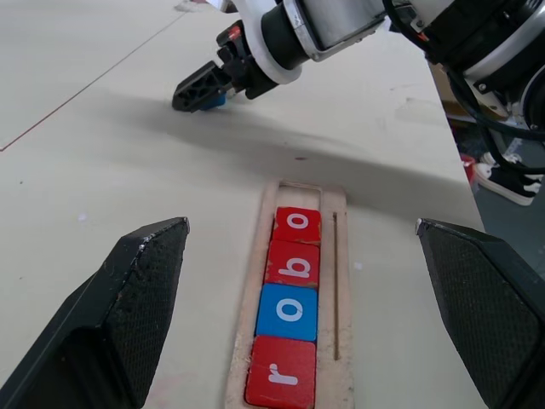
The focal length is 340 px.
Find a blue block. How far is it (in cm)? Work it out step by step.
Position in the image: (288, 307)
Edges: (258, 308), (317, 315)
Size in pixels = sqrt((317 - 258)^2 + (315 - 308)^2) = 59 px
True size: about 3.1 cm
Distance = focal length * true size / size in pixels = 340 * 3.1 / 59 = 17.9 cm
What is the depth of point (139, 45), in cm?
44.8
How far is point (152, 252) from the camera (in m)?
0.08
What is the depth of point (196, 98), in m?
0.32
